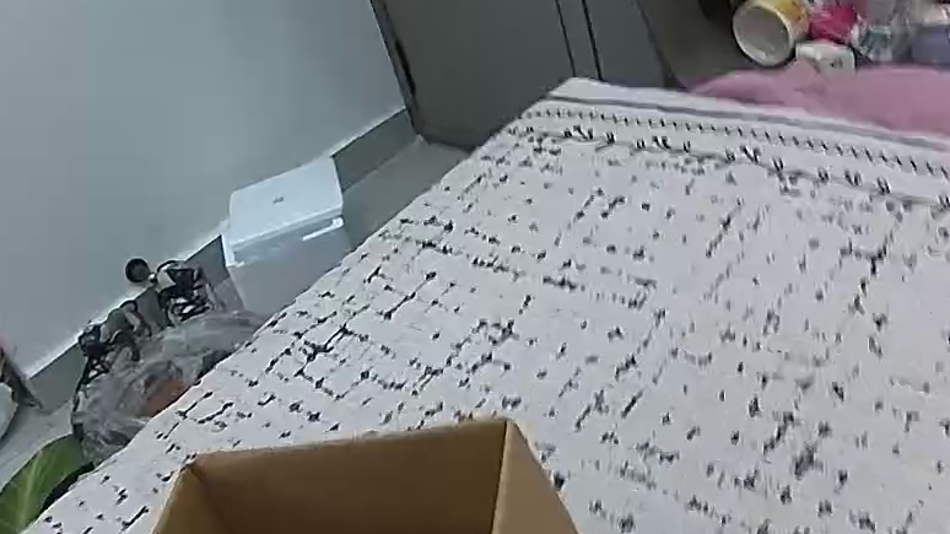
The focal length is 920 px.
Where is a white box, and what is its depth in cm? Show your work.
Location: (284, 239)
Edges: (226, 263), (342, 218)
Span in pixels = √((342 − 226)² + (263 − 218)²) = 124 px
Physical span ≈ 19.3 cm
Distance = focal length × physical span ÷ span in pixels = 920 × 19.3 ÷ 124 = 143.2 cm
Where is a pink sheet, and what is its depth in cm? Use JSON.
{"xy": [884, 95], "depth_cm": 61.4}
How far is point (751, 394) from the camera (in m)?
0.431
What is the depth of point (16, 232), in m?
1.383
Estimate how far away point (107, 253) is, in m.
1.496
